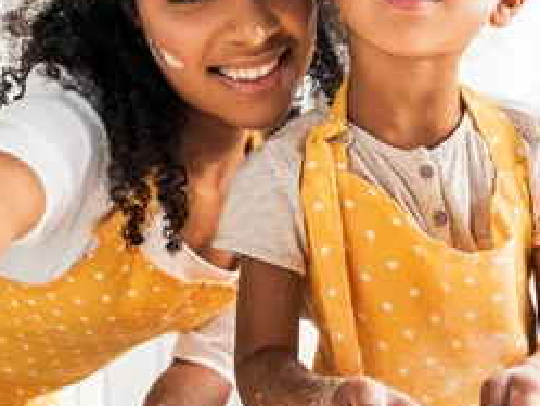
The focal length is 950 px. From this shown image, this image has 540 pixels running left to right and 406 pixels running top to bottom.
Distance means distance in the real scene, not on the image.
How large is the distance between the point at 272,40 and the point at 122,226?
22cm

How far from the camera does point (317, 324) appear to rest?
0.83 metres

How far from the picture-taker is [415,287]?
2.56ft

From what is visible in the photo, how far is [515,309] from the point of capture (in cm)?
79

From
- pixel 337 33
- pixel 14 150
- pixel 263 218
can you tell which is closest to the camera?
pixel 14 150

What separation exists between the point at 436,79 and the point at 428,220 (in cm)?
12

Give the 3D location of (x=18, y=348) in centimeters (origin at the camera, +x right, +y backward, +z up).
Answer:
(-26, -96, -15)

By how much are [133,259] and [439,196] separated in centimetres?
29

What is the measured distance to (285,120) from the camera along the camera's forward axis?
88cm

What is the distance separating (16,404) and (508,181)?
2.01 ft

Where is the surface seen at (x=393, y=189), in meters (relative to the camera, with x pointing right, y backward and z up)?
(0.10, -0.80, 0.01)

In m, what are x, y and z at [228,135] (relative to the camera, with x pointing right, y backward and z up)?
(-0.04, -0.96, 0.07)

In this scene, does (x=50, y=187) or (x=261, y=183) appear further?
(x=261, y=183)

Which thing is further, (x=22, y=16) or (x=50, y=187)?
(x=22, y=16)

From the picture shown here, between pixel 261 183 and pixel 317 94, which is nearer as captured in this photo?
pixel 261 183

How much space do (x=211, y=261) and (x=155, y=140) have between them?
0.14m

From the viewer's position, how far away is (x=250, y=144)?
971 mm

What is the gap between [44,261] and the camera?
0.90 meters

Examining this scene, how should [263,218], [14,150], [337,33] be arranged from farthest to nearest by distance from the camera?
1. [337,33]
2. [263,218]
3. [14,150]

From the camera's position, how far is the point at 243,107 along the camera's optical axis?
2.74 feet

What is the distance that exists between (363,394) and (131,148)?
0.36 metres

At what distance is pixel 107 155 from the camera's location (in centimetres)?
85

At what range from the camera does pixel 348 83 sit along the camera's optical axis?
838 mm
